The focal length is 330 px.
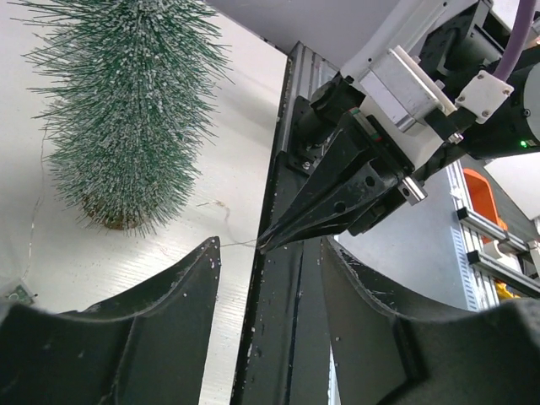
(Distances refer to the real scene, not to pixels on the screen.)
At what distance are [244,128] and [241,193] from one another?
0.435 feet

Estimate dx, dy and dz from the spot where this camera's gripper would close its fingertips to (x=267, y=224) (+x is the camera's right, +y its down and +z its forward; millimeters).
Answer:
(-6, 12, 345)

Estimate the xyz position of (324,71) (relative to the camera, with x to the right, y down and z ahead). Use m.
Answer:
(0.125, -0.326, 0.800)

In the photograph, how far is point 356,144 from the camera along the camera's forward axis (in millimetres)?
219

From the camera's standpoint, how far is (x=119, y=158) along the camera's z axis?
26.1 cm

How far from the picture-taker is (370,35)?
765mm

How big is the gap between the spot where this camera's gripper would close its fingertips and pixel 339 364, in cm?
5.9

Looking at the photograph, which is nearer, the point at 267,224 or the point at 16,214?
the point at 16,214

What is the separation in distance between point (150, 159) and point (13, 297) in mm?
181

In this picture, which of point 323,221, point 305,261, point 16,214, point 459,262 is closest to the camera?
point 323,221

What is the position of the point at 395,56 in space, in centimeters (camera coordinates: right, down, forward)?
(6.4, -7.8, 17.2)

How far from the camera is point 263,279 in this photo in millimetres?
442

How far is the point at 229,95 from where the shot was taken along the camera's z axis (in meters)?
0.586

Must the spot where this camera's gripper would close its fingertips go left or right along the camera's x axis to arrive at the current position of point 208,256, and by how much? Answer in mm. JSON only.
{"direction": "left", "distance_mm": 22}

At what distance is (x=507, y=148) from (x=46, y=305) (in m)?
0.403

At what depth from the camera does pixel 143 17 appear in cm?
17.7

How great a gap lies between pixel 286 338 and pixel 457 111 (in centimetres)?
34.1

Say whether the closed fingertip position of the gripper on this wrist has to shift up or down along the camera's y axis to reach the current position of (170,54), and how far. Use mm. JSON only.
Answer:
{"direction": "up", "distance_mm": 109}

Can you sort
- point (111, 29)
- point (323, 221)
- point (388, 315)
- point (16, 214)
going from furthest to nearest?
point (16, 214)
point (323, 221)
point (111, 29)
point (388, 315)

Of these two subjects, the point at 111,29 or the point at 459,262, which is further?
the point at 459,262

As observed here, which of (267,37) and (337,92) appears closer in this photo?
(337,92)

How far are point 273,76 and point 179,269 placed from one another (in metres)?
0.650

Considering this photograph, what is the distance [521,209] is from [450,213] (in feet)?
9.706

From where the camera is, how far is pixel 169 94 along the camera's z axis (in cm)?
22.0

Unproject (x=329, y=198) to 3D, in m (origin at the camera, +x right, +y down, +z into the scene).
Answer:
(0.041, -0.005, 0.242)

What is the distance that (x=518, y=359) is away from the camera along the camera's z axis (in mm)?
35

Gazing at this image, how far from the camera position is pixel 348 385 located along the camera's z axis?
98 mm
